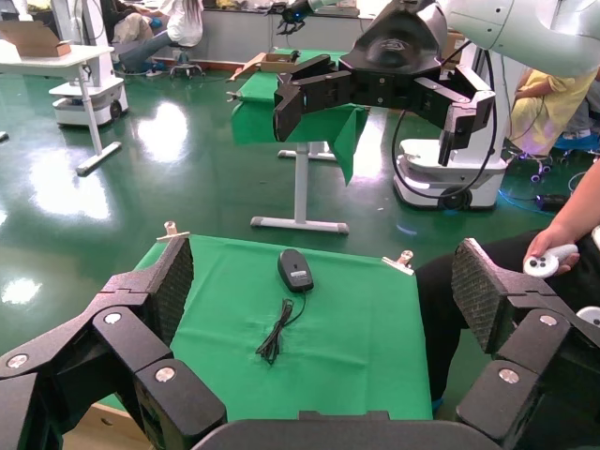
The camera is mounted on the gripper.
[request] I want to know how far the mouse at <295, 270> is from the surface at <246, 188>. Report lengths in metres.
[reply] 2.33 meters
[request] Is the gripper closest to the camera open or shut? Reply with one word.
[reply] Open
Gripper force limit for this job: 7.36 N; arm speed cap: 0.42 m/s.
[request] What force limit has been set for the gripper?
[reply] The gripper force limit is 7.36 N.
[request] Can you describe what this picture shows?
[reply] A robot gripper reaches over a green-covered table holding a black device with a bundled cable, in a room with a shiny green floor, other robots and people.
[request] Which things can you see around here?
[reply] I can see a black mouse-like device with a cable, green-covered tables, metal clips, robot arms, a cardboard box and some people.
